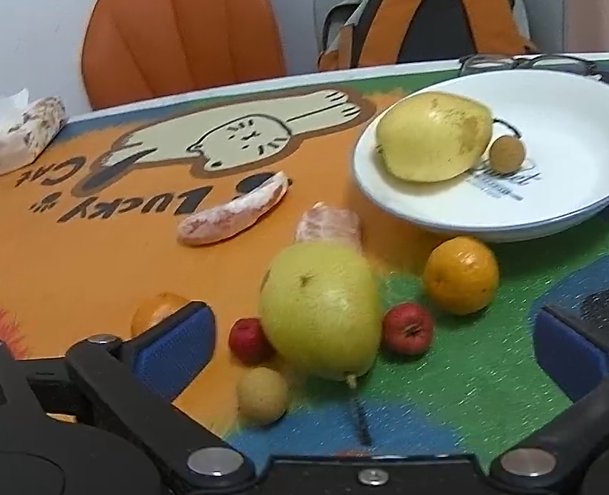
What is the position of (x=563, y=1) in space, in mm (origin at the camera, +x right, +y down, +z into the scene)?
(389, -370, 677)

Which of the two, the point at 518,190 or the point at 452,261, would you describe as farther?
the point at 518,190

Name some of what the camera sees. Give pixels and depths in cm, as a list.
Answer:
- tissue box (21, 129): 67.9 cm
- yellow pear (432, 136): 32.8 cm
- large yellow pomelo (322, 320): 23.9 cm
- white plate (572, 166): 33.1 cm
- small tan round fruit (262, 395): 24.8 cm

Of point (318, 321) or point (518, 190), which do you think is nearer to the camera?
point (318, 321)

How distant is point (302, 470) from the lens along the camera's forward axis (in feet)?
0.20

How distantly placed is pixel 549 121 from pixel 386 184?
0.14m

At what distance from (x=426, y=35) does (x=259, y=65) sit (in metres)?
0.49

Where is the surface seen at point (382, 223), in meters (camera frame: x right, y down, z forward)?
(0.053, -0.016, 0.359)

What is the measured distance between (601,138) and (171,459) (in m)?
0.36

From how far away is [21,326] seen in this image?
387mm

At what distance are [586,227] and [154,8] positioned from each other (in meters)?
1.14

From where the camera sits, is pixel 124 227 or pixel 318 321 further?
pixel 124 227

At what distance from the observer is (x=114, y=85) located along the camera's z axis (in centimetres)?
114.4

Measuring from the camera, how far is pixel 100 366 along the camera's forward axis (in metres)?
0.09

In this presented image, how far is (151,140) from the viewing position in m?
0.61

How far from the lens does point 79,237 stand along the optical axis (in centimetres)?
47.4

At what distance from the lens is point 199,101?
67.6cm

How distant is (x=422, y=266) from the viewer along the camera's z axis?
315mm
